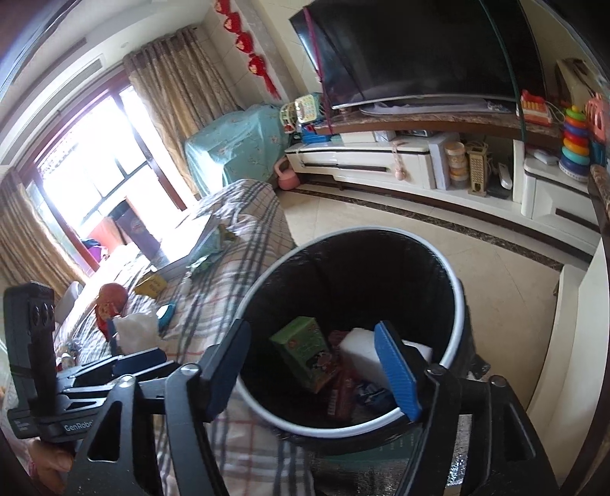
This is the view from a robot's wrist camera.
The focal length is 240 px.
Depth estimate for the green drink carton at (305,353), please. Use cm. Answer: I'd say 24.8cm.
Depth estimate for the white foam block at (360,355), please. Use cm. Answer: I'd say 18.4cm.
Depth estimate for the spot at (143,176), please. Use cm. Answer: I'd say 292.8cm.
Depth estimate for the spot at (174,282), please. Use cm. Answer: I'd say 39.8cm.
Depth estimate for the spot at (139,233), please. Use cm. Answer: I'd say 52.5cm.
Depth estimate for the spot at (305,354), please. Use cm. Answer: I'd say 24.8cm.
